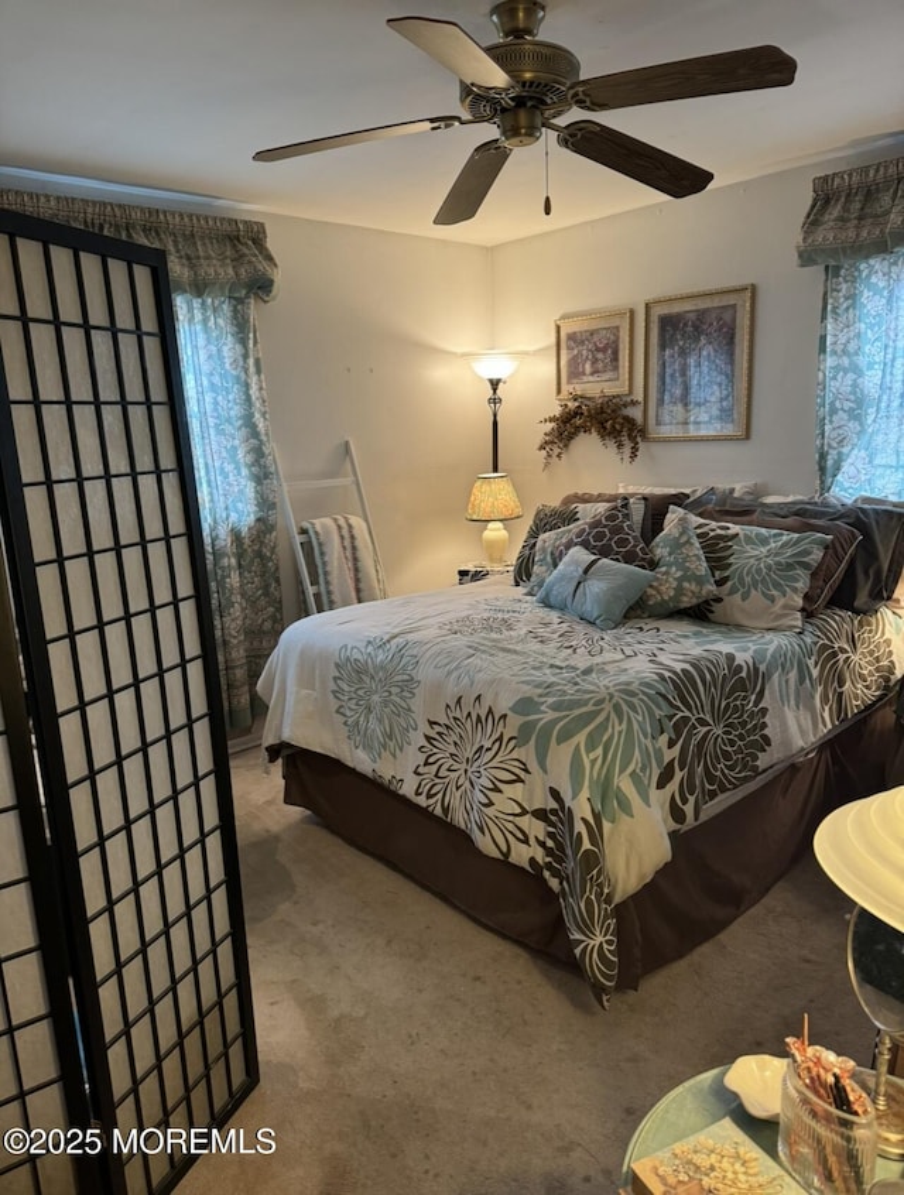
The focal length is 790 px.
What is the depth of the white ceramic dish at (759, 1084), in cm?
118.6
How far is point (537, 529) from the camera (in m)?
3.521
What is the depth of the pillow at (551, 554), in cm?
331.2
